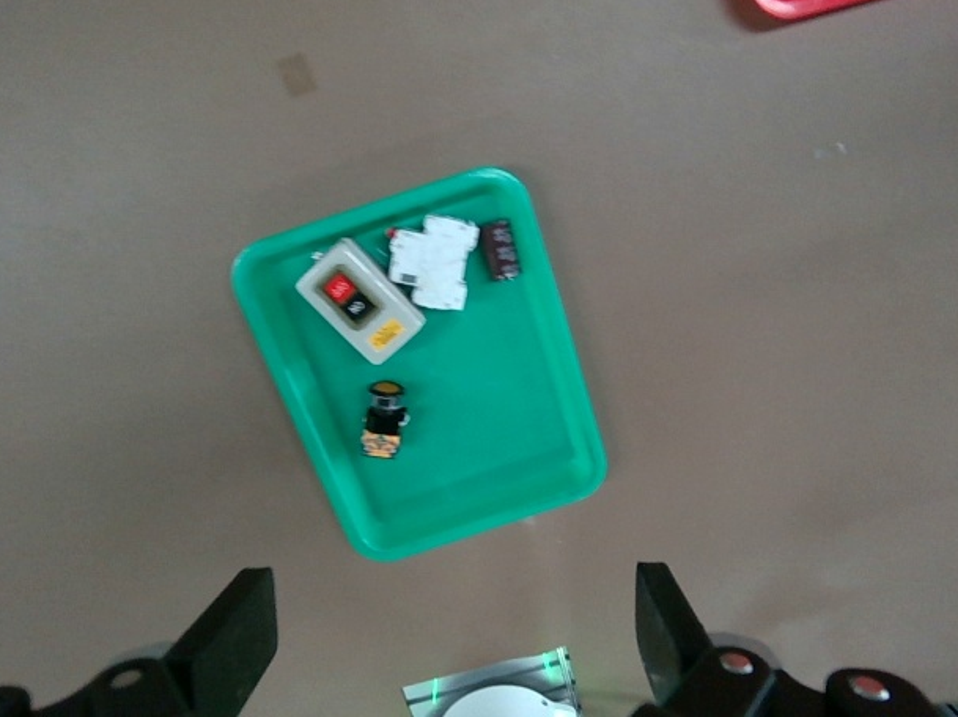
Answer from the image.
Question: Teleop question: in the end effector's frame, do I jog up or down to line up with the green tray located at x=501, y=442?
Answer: Down.

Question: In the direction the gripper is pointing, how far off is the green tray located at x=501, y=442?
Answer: 432 millimeters.

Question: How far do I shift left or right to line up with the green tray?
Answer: 13 millimeters to the right.

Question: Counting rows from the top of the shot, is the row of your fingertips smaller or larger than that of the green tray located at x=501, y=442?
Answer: Larger.

